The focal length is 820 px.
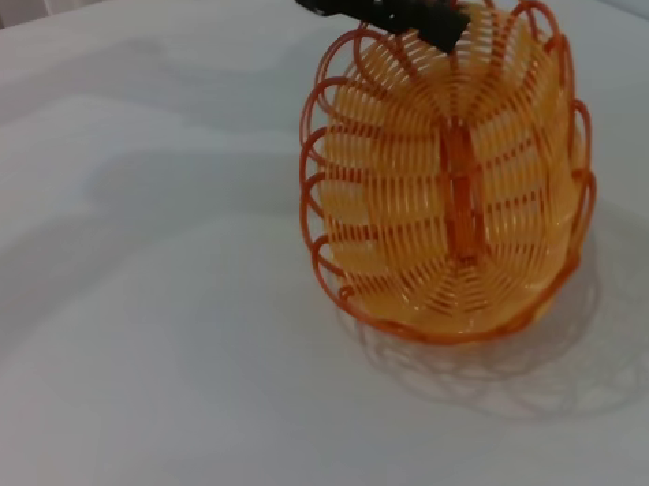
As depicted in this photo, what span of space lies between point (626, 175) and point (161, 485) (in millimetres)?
286

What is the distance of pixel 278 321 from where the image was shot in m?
0.383

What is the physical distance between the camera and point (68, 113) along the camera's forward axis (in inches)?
23.02

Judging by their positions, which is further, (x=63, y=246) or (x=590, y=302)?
(x=63, y=246)

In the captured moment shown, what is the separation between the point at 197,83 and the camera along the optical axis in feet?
1.974

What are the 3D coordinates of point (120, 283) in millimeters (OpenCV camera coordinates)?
(-104, 20, 420)

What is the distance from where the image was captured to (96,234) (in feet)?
1.502

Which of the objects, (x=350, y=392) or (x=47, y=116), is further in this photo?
(x=47, y=116)

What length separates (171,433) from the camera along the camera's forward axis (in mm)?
338

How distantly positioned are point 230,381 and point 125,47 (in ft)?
1.340

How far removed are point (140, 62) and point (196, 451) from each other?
0.400 meters

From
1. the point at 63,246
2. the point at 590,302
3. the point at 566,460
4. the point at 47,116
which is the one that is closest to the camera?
the point at 566,460

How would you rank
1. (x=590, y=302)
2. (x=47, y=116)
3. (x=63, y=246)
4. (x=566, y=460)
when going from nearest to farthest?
1. (x=566, y=460)
2. (x=590, y=302)
3. (x=63, y=246)
4. (x=47, y=116)

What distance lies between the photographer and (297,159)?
50.0 cm

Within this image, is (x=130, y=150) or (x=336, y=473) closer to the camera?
(x=336, y=473)

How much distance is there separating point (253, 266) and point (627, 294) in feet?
0.578

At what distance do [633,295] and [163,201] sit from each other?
257mm

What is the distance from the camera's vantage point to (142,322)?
394 millimetres

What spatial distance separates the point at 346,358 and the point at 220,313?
0.069 meters

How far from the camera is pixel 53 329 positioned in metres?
0.397

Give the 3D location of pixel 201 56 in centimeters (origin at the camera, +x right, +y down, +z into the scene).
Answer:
(-9.6, -14.6, 64.1)

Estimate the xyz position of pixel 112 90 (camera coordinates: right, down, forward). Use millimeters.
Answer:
(-157, -113, 608)

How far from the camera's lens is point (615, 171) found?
44.9cm
